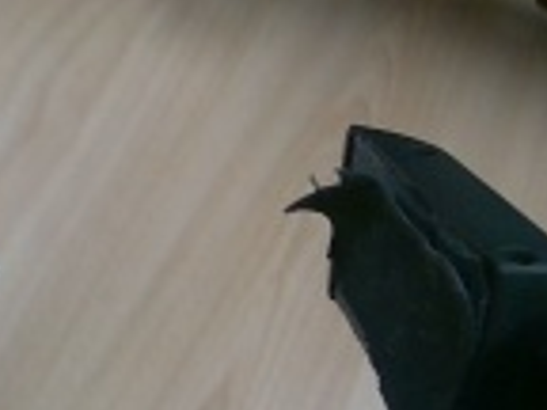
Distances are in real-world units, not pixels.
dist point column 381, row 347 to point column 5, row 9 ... 28.8 centimeters.
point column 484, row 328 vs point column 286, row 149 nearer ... Point column 484, row 328.
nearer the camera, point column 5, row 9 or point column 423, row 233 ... Point column 423, row 233.
